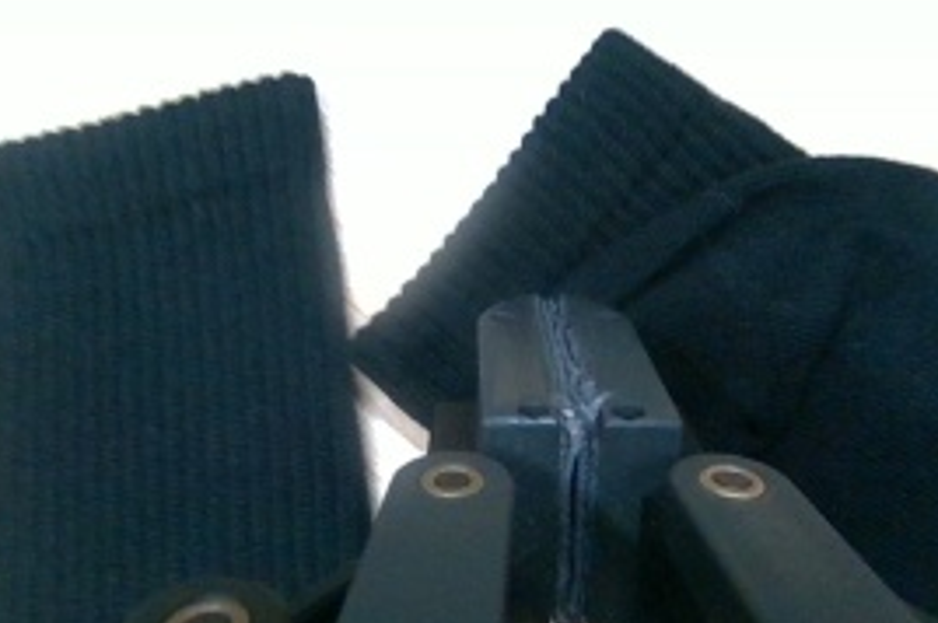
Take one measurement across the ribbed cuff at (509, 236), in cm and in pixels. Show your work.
Actual size ≈ 7.1 cm
Opposite edges: (355, 350), (707, 91)
Size in pixels = √((707 − 355)² + (350 − 91)²) = 437 px
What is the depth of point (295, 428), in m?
0.12
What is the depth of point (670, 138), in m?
0.11
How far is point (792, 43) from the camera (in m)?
0.13
